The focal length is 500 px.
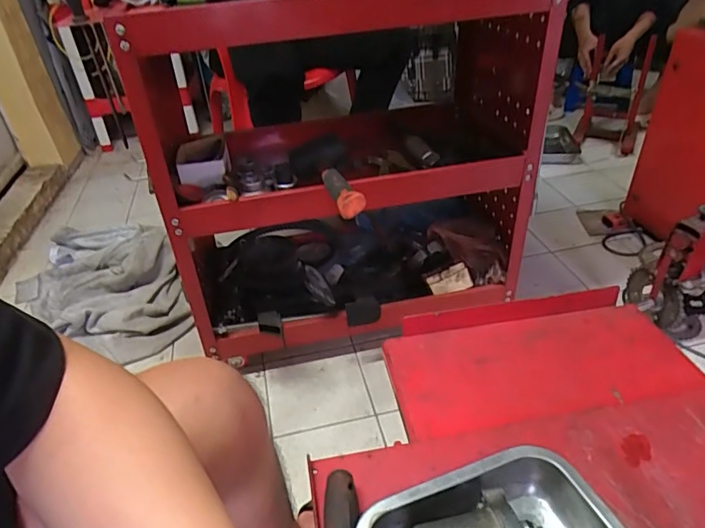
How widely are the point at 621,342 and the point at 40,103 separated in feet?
6.833

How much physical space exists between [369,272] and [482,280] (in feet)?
0.886

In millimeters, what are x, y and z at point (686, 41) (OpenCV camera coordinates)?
(738, -493, 1111)

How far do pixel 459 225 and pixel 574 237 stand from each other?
43.5 centimetres

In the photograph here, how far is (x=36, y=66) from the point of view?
1.834 metres

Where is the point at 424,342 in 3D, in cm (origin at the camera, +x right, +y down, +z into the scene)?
(9.7, 10.6, 67.4)

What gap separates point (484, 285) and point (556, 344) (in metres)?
0.435

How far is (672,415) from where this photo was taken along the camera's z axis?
55.0cm

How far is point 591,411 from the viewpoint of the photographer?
56.2 centimetres

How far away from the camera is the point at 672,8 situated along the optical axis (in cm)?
179.4

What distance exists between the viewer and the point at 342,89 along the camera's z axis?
194.1cm

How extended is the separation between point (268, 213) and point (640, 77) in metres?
1.916

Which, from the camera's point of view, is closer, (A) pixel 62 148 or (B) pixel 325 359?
(B) pixel 325 359

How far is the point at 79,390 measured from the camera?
0.302 meters

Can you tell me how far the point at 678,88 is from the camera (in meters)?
1.220

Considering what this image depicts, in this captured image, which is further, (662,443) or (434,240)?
(434,240)

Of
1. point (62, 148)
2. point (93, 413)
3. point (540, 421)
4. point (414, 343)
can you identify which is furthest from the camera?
point (62, 148)

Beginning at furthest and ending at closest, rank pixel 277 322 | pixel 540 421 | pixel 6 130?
pixel 6 130, pixel 277 322, pixel 540 421

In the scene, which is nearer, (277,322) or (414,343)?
(414,343)

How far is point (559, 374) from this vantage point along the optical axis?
2.006 ft

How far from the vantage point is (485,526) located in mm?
409

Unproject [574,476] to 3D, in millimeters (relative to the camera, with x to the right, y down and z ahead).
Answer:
(200, 191, 452)

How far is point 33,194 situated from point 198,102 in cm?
110.3
